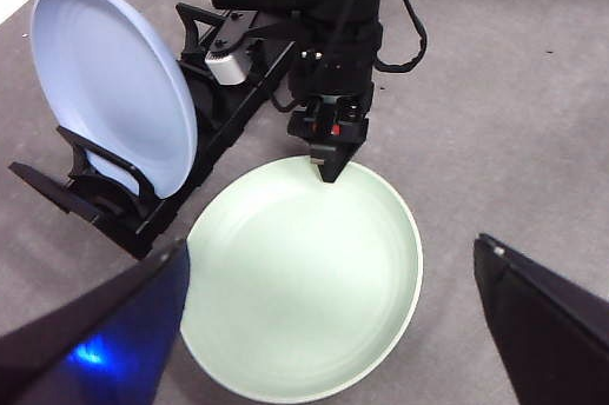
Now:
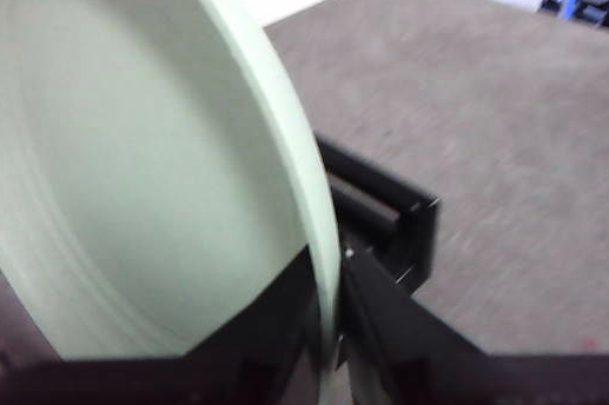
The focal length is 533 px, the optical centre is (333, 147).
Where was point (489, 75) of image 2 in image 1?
out of view
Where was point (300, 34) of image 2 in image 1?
out of view
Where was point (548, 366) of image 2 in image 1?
on the gripper
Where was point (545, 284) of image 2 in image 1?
out of view
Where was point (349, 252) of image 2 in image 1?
on the gripper
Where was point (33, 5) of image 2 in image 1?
out of view
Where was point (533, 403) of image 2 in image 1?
on the gripper
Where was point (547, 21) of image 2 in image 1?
out of view
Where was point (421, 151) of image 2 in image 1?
out of view
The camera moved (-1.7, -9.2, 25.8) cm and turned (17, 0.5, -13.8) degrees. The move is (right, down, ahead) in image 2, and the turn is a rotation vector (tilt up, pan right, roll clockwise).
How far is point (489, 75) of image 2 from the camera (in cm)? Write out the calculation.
Match in image 1: out of view, so can't triangulate
Estimated depth ~ 62.0 cm
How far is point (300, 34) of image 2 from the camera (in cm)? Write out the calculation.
Match in image 1: out of view, so can't triangulate
Estimated depth ~ 71.7 cm
